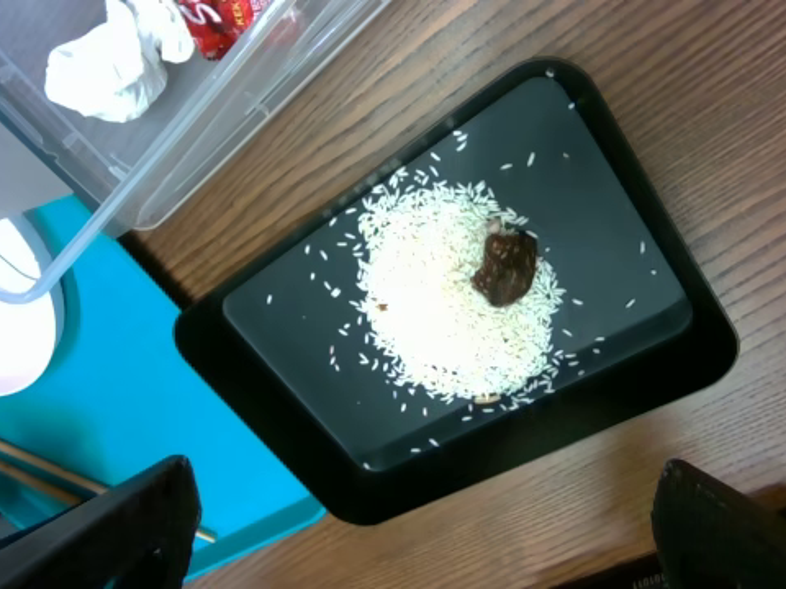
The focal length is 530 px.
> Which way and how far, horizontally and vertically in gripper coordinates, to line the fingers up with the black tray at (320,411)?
left: 2.9 inches and down: 6.3 inches
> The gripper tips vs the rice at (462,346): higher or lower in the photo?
lower
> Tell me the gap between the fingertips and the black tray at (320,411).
11.5 inches
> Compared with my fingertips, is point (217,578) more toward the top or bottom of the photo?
bottom
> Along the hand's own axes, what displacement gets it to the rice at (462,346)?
right: 0.9 inches, down: 3.8 inches and forward: 8.4 inches
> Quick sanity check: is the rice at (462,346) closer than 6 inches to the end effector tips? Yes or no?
no
